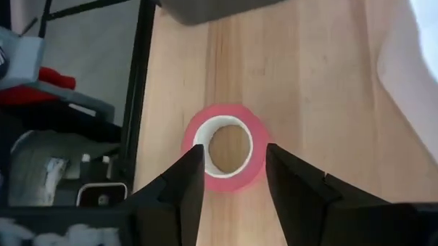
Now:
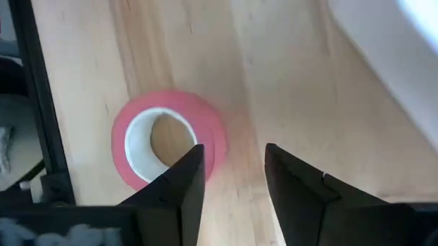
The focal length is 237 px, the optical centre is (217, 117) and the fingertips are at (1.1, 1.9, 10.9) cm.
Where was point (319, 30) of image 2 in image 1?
[367, 90]
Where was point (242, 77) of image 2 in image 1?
[298, 111]
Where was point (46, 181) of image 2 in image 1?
[117, 165]
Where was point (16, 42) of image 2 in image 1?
[129, 71]
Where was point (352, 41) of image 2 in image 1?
[395, 103]
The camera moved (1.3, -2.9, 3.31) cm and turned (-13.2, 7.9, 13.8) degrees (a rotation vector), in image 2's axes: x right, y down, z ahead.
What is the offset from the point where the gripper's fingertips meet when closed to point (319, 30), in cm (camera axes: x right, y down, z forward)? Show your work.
Same point in image 1: (367, 90)
Lens distortion: small
With the camera's turn undone = (367, 90) rotated by (13.2, -7.9, -13.8) degrees = (316, 5)
Disparity in y = 5 − 30 = -25 px
Pixels from centre = 5 − 117 = -112 px
Depth = (focal length × move down − pixels from centre × move ahead) ÷ disparity = (237 × (-2.9) − (-112) × 3.31) ÷ (-25) = (-687.3 − (-370.72)) ÷ (-25) = -316.58 ÷ (-25) = 12.7 cm
Right of the camera = (x − centre x) × depth ÷ focal length = (319 − 217) × 12.7 ÷ 237 = 5.5 cm
Down from the camera = (y − centre y) × depth ÷ focal length = (30 − 117) × 12.7 ÷ 237 = -4.7 cm
From the fingertips = (right, down, depth) − fingertips = (5.5, -4.7, 12.7) − (1.1, 1.9, 10.9) = (4.4, -6.6, 1.8) cm
Between the fingers? no
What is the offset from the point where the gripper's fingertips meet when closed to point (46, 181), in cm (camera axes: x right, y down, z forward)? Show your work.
Same point in image 1: (117, 165)
Lens distortion: small
With the camera's turn undone = (117, 165) rotated by (13.2, -7.9, -13.8) degrees = (89, 139)
Disparity in x = 89 − 46 = 43 px
Pixels from centre = 89 − 217 = -128 px
Depth = (focal length × move right − pixels from centre × move ahead) ÷ disparity = (237 × 1.3 − (-128) × 3.31) ÷ 43 = (308.1 − (-423.68)) ÷ 43 = 731.78 ÷ 43 = 17.0 cm
Right of the camera ≈ -12.4 cm
Down from the camera ≈ 4.7 cm
From the fingertips = (right, down, depth) − fingertips = (-12.4, 4.7, 17.0) − (1.1, 1.9, 10.9) = (-13.5, 2.8, 6.1) cm
Between the fingers? no
